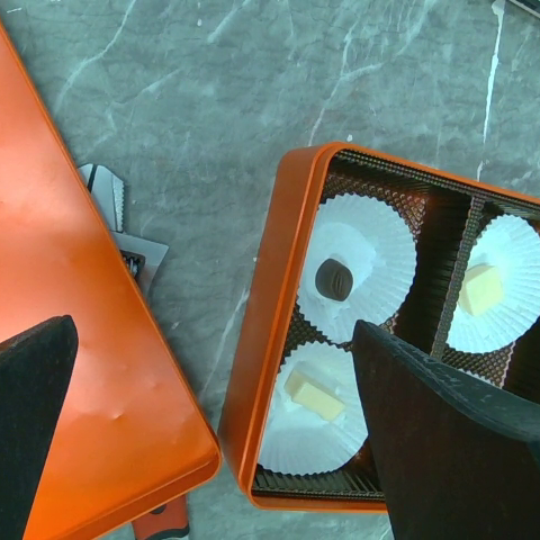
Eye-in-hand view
(1) To grab the white pleated paper cup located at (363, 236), should the operator jog the gripper to the left or right, as seen in the camera image?
Solution: right
(2) Of two statements, 'the white pleated paper cup is left of the centre' and 'the white pleated paper cup is right of the centre', which is true, the first or the second?
Solution: the second
